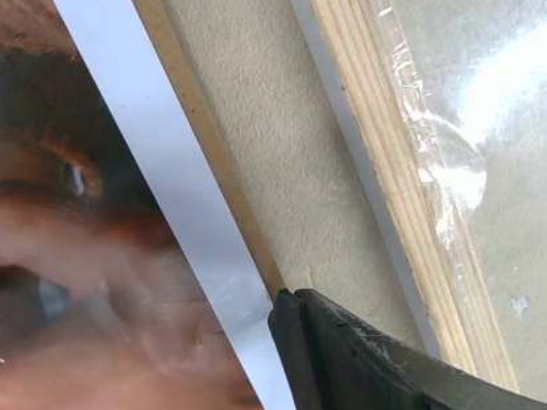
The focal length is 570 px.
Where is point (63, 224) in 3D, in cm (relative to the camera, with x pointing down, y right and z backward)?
(0.5, -5.6, -14.4)

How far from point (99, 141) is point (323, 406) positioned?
0.266ft

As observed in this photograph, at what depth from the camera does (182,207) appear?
148 mm

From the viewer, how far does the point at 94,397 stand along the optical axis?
0.550 feet

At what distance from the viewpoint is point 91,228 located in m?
0.15

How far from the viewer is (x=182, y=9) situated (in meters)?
0.13

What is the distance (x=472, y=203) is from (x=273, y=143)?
0.06 meters

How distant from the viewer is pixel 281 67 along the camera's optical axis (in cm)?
14.2

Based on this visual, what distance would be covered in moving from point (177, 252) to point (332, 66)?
6.3cm

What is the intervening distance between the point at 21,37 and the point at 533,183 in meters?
0.14

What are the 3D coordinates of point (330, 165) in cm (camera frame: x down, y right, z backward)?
(-1.0, 1.4, -15.4)

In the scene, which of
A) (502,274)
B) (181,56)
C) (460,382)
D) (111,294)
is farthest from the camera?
(502,274)

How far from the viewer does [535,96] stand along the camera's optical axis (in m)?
0.16

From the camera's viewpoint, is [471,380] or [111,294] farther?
[111,294]

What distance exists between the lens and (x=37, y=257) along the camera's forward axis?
5.77 inches

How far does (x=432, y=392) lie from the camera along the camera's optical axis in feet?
0.28

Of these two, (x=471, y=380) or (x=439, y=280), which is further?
(x=439, y=280)

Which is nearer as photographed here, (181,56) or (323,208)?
(181,56)

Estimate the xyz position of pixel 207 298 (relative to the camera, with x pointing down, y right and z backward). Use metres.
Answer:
(0.027, -0.019, -0.161)

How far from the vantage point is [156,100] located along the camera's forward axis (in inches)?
5.35

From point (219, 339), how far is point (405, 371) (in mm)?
82

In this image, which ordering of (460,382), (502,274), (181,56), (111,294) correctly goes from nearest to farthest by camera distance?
1. (460,382)
2. (181,56)
3. (111,294)
4. (502,274)

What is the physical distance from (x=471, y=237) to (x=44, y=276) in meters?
0.12
